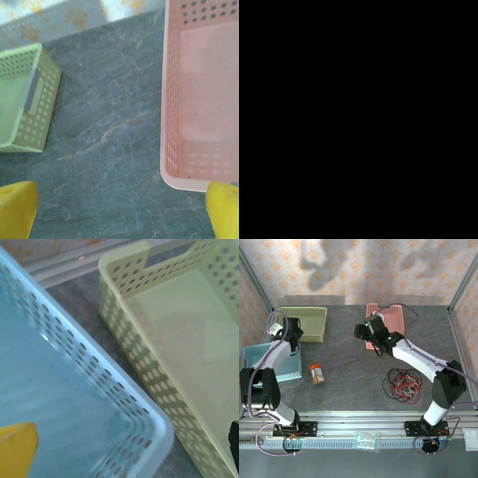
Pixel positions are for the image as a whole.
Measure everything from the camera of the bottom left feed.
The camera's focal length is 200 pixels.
The blue basket located at (x=136, y=403) lies roughly 2.7 inches from the fingertips.
